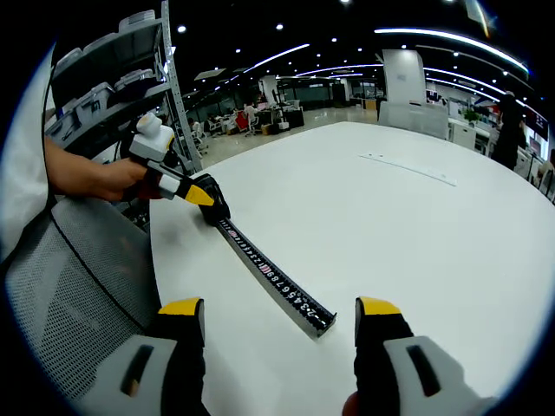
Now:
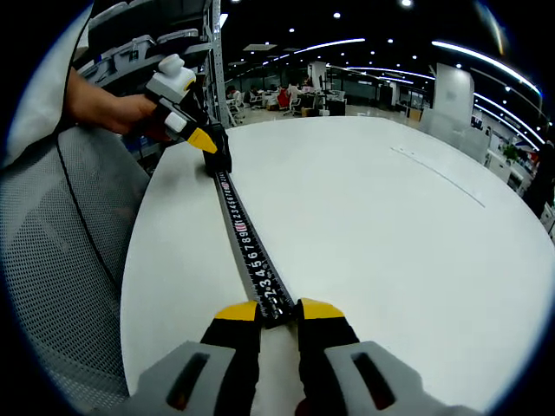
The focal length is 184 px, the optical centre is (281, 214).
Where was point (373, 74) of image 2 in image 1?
[322, 76]
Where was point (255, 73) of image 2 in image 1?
[209, 100]
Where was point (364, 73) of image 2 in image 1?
[314, 76]
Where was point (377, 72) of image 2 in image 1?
[326, 72]
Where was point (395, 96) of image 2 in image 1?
[347, 91]
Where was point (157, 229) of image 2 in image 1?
[184, 287]
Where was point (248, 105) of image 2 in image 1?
[209, 134]
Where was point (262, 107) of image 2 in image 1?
[222, 132]
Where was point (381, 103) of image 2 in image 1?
[336, 101]
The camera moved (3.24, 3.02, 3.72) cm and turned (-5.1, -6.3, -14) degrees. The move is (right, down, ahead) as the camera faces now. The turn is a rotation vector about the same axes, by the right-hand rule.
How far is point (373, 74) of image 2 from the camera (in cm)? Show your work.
Match in image 1: (322, 76)
Lens distortion: too large to triangulate
Depth by eye ≈ 436.2 cm
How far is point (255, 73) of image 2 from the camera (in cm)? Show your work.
Match in image 1: (209, 100)
Lens distortion: too large to triangulate
Depth by eye ≈ 476.4 cm
